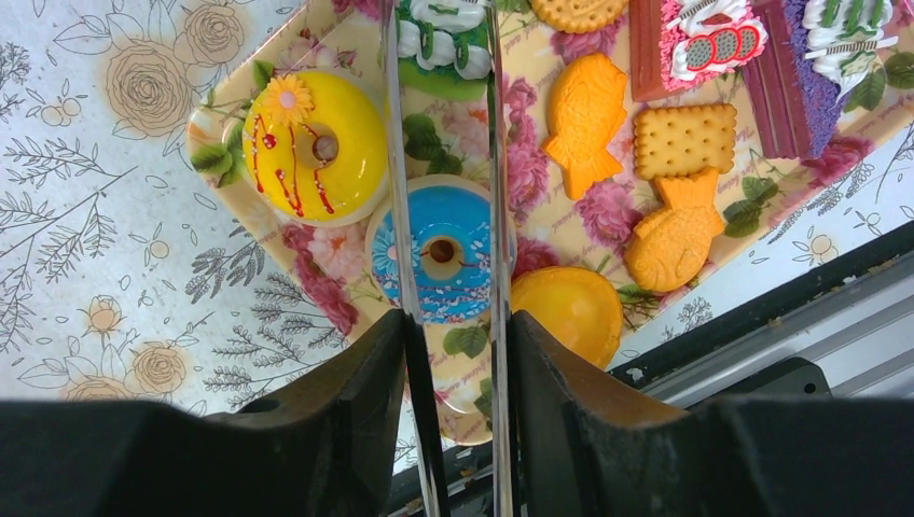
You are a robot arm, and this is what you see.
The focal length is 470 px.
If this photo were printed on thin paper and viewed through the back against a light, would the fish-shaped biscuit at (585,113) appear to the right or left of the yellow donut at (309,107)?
Left.
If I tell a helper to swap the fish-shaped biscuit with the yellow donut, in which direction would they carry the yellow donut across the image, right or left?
Right.
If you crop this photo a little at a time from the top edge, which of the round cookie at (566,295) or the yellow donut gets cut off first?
The yellow donut.
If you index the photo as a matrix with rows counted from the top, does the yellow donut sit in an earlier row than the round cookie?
Yes.
